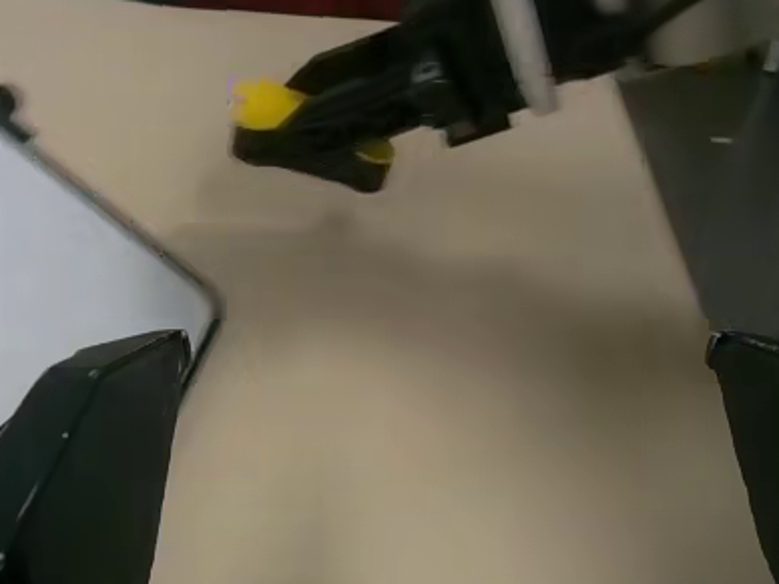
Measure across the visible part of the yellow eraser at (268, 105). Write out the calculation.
Physical size ≈ 2.5 cm
Endpoints: (235, 105), (300, 105)
Apparent size = 300 - 235 = 65 px
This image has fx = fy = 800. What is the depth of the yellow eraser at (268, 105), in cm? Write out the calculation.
Distance = focal length * physical size / apparent size = 800 * 2.5 / 65 = 30.8 cm
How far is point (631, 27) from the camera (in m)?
0.268
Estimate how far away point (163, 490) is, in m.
0.095
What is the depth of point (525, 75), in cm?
27.8
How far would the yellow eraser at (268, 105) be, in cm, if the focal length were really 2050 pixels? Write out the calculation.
Distance = focal length * physical size / apparent size = 2050 * 2.5 / 65 = 78.8 cm
